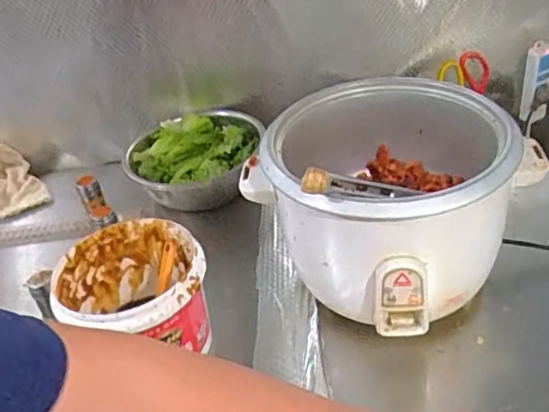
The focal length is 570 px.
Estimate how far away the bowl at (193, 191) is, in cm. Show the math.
Edges: (124, 173), (264, 126)
Actual size ≈ 28.3 cm
Size in the image = sqrt((264 - 124)^2 + (173 - 126)^2) = 148 px
Distance = focal length * actual size / size in the image = 570 * 28.3 / 148 = 109.0 cm
